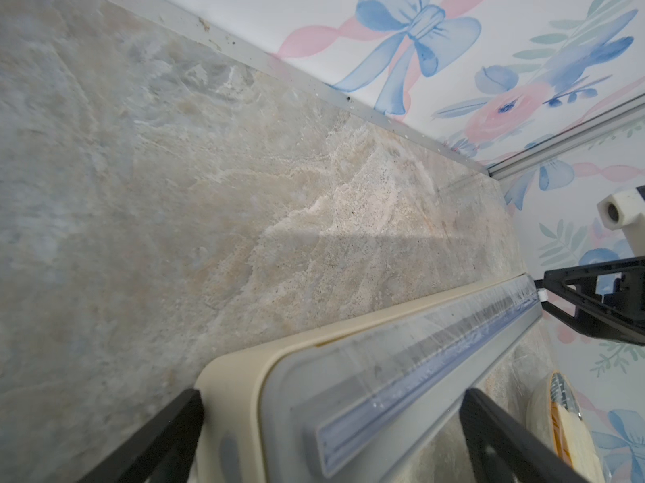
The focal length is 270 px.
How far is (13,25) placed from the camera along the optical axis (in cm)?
11.0

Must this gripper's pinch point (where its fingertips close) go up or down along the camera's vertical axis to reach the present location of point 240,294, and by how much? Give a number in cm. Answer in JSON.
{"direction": "up", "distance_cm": 2.7}

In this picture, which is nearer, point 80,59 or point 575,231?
point 80,59

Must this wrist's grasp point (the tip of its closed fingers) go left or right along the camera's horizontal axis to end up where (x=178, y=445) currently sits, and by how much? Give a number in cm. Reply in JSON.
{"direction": "left", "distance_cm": 4.7}

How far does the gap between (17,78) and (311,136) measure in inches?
5.78

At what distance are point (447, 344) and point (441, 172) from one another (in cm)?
29.2

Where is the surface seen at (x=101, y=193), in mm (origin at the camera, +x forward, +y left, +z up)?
(112, 88, 18)

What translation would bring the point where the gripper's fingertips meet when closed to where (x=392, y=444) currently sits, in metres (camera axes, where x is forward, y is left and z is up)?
(-0.002, -0.020, -0.015)

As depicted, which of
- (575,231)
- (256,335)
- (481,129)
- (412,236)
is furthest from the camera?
(575,231)

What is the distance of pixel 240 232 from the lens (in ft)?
0.482

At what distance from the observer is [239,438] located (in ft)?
0.243

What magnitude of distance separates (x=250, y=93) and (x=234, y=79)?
0.011 m

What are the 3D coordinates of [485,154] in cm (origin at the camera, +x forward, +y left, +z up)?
(55.7, -34.5, 17.2)

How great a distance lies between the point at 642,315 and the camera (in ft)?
0.655

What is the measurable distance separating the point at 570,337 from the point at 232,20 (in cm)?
77.8

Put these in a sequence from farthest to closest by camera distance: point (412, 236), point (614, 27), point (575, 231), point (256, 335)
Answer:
point (575, 231) → point (614, 27) → point (412, 236) → point (256, 335)

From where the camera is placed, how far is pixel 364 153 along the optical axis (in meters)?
0.250

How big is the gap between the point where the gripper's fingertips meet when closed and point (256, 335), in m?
0.057

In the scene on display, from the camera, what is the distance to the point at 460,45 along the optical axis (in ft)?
0.882

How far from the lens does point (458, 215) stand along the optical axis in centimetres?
37.0

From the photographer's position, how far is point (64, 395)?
0.090 metres

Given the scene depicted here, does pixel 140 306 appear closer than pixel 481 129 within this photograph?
Yes

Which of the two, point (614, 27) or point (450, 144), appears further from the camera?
point (450, 144)

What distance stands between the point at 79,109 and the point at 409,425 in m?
0.177

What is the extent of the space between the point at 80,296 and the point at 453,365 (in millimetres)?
164

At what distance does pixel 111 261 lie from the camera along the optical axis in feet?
0.355

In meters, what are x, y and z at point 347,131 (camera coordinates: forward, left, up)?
(0.242, -0.023, 0.091)
